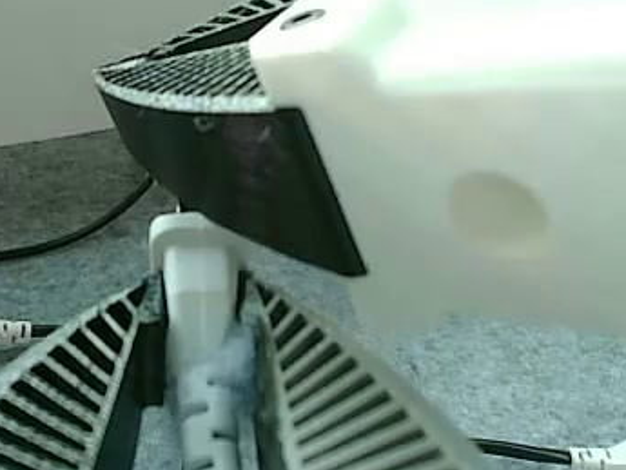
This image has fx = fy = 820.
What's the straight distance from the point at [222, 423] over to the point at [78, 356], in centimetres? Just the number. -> 2.3
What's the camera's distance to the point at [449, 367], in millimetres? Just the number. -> 393
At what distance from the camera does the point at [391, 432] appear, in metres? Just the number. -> 0.095
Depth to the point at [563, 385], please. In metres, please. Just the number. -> 0.398
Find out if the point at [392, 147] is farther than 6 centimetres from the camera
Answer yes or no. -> yes
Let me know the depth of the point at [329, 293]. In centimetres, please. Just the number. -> 42.5
